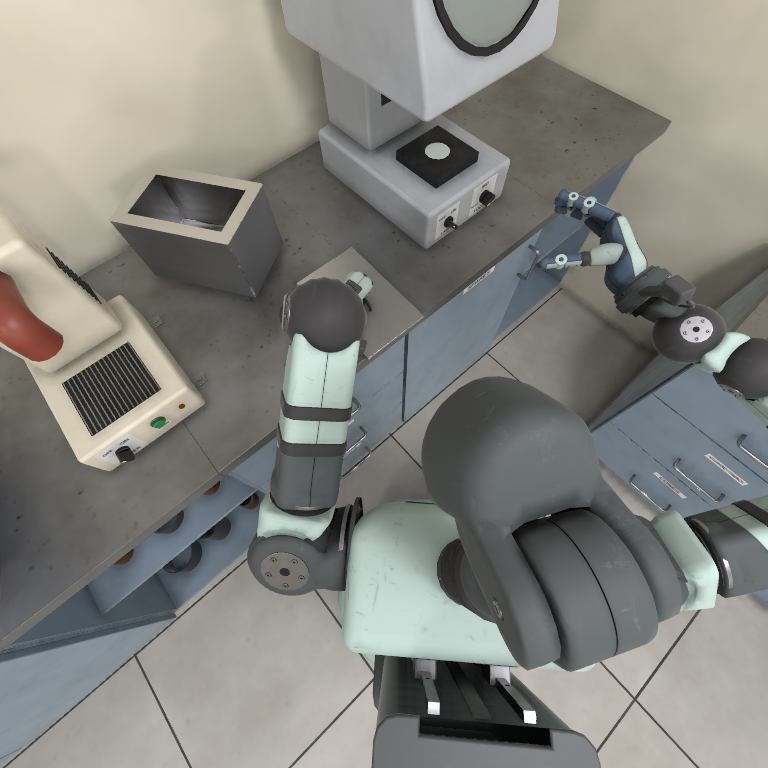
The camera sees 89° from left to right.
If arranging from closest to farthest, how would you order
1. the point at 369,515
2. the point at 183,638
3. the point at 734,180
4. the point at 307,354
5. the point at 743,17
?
the point at 307,354 → the point at 369,515 → the point at 743,17 → the point at 734,180 → the point at 183,638

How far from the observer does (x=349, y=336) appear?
411mm

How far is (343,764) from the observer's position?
1.22 meters

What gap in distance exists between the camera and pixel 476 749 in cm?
31.7

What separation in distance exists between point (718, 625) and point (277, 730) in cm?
153.6

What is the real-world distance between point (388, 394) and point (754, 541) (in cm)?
88.1

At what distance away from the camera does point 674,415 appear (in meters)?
1.08

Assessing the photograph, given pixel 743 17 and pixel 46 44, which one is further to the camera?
pixel 743 17

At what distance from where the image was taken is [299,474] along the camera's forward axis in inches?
17.25

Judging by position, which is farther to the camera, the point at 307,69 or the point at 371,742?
the point at 371,742

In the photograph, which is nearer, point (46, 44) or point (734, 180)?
point (46, 44)

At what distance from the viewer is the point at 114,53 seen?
2.416 ft

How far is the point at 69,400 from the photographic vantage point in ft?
2.40

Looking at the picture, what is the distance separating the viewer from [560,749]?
1.034 ft

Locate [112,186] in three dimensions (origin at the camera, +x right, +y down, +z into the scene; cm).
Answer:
(-61.8, -45.0, 88.5)

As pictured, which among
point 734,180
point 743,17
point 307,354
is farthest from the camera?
point 734,180

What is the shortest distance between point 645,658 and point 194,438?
5.248ft

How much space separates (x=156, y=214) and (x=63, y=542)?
0.69 metres

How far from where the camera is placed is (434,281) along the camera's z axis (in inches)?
36.58

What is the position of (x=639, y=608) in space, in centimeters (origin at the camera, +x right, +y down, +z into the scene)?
(9.9, 8.7, 15.0)

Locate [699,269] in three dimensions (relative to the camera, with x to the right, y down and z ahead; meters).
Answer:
(1.139, -0.414, 1.404)

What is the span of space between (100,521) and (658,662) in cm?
170.8

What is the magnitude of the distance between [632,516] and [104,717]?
6.075 feet
